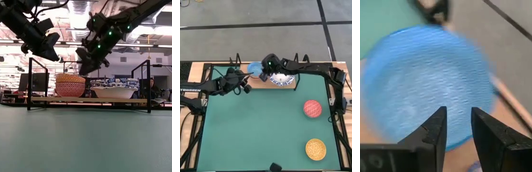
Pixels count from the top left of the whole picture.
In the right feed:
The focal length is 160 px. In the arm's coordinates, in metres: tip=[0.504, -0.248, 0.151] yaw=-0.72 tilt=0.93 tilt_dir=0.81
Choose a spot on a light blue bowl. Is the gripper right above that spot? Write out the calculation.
Light blue bowl: at (426, 81)
Going straight down, the gripper lands at: (447, 152)
Gap right in the image ≈ -0.027 m
Gap up in the image ≈ 0.044 m
Image right, in the arm's axes = (cos(yaw), sin(yaw)) = (cos(-0.72), sin(-0.72)) = (0.752, -0.659)
Image up, in the arm's axes = (-sin(yaw), cos(yaw)) = (0.659, 0.752)
Move = gap right * image right + gap up * image up = -0.027 * (0.752, -0.659) + 0.044 * (0.659, 0.752) = (0.009, 0.051) m
Goal = tip + move = (0.504, -0.248) + (0.009, 0.051) = (0.513, -0.197) m
Distance to move = sqrt(0.009^2 + 0.051^2) = 0.052 m
Lined up (within 0.02 m)? 0.052 >= 0.02, so no
